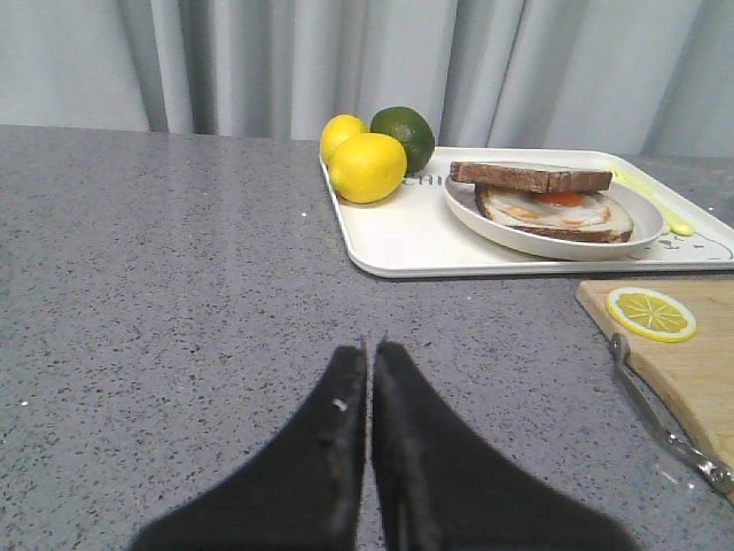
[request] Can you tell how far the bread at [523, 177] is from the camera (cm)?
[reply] about 47.8 centimeters
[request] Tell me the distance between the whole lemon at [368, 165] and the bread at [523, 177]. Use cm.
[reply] about 13.7 centimeters
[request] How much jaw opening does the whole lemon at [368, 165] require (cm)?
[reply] about 7.4 centimeters
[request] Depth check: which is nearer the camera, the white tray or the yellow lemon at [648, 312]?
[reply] the yellow lemon
